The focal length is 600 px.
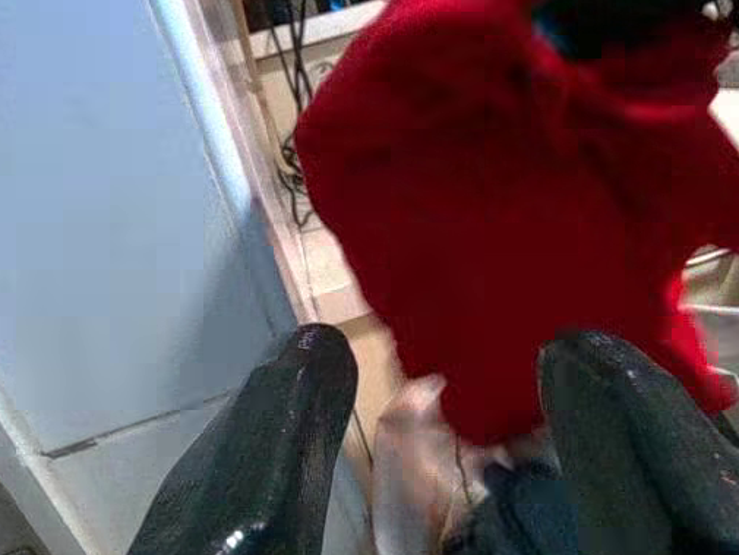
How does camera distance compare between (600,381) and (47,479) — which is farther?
(47,479)

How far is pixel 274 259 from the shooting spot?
0.275m

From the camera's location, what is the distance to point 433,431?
18.17 inches

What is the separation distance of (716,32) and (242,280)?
0.685 feet

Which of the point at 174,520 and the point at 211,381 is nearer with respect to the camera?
the point at 174,520

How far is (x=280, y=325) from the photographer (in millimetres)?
282

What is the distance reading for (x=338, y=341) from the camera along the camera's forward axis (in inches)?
3.73

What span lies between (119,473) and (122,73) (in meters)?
0.186

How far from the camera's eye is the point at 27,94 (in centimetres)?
23.0

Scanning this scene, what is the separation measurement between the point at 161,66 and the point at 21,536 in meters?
0.235

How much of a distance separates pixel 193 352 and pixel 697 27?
24.2 cm

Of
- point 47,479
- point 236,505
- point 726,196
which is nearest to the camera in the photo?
point 236,505

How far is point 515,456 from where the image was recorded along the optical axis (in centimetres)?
37.9

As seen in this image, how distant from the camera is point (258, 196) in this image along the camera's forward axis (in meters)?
0.275

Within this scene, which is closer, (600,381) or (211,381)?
(600,381)

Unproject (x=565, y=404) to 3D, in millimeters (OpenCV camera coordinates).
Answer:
(30, 20, 90)

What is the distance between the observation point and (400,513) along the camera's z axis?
0.371m

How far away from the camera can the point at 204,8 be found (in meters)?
0.298

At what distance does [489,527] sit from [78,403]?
0.247m

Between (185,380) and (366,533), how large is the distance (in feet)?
0.500

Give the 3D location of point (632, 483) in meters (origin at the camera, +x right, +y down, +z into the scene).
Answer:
(0.030, 0.023, 0.065)

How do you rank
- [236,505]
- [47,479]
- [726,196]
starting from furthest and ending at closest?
[47,479] → [726,196] → [236,505]

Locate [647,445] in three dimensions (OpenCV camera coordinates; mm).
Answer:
(31, 19, 64)
